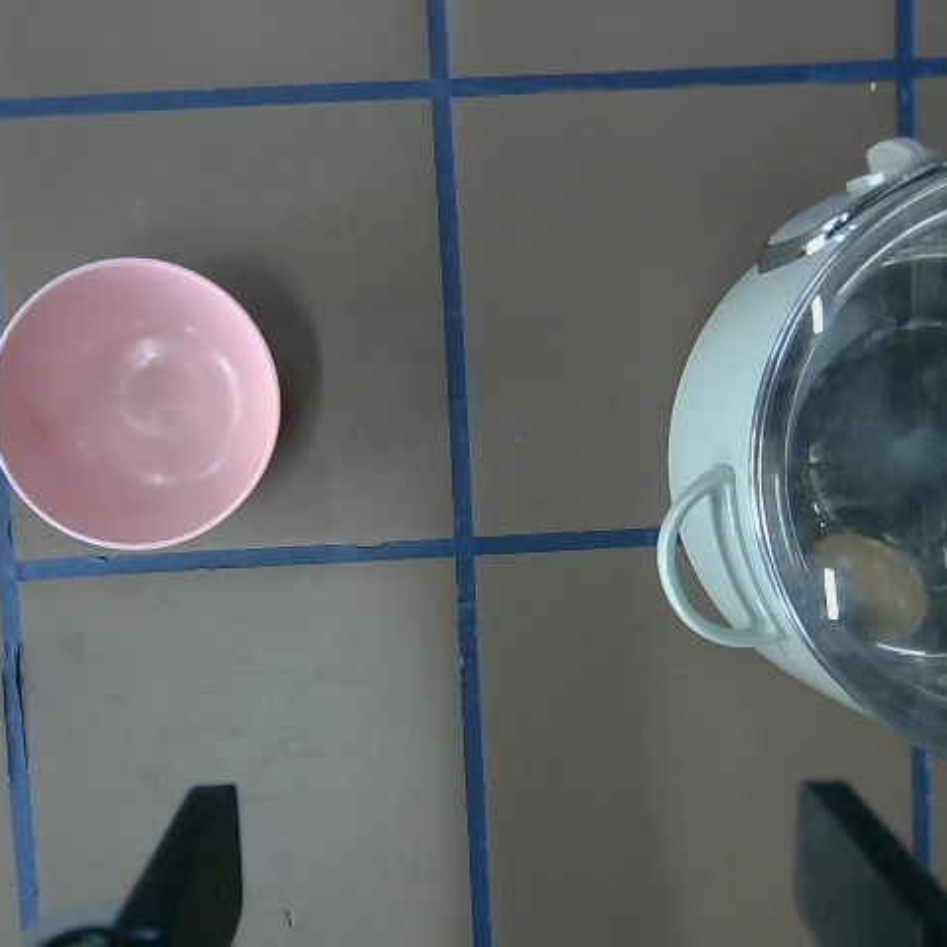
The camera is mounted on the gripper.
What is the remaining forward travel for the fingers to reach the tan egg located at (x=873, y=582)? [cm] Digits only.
25.6
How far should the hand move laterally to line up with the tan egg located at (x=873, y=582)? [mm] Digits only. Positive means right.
+185
